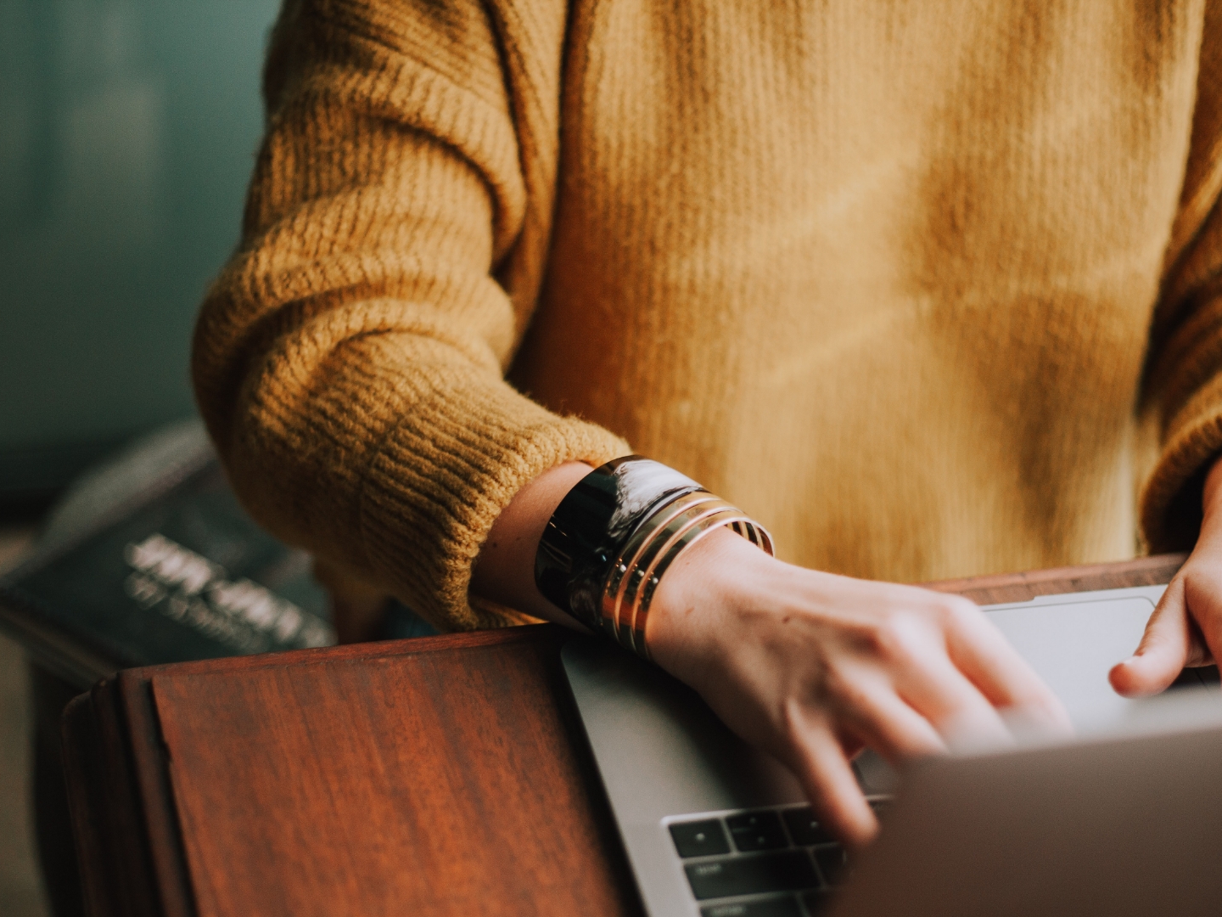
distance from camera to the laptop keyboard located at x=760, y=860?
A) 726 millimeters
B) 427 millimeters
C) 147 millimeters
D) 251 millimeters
B
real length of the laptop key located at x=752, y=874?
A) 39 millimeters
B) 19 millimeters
A
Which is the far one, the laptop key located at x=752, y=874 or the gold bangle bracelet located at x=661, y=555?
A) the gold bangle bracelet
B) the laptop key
A
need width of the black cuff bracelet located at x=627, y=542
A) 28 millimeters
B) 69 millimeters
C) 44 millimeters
B
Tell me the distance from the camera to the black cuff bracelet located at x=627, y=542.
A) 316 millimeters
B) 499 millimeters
B
